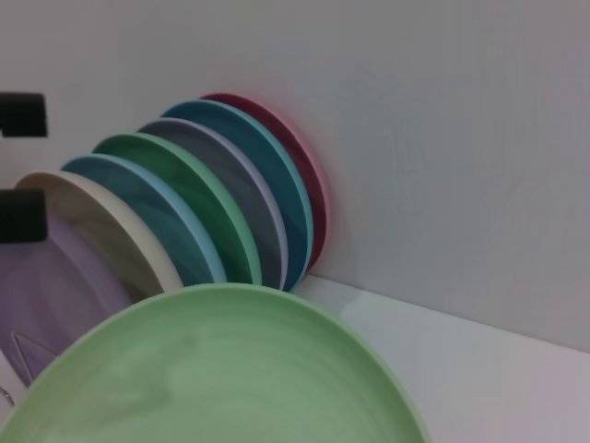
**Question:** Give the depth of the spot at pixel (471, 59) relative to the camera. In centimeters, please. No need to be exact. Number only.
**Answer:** 38

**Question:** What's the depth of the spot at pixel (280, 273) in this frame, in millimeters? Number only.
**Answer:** 439

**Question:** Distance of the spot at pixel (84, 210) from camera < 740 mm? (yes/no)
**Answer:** yes

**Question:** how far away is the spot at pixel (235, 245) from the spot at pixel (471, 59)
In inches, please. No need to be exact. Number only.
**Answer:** 8

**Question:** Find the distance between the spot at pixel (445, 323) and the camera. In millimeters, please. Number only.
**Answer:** 499

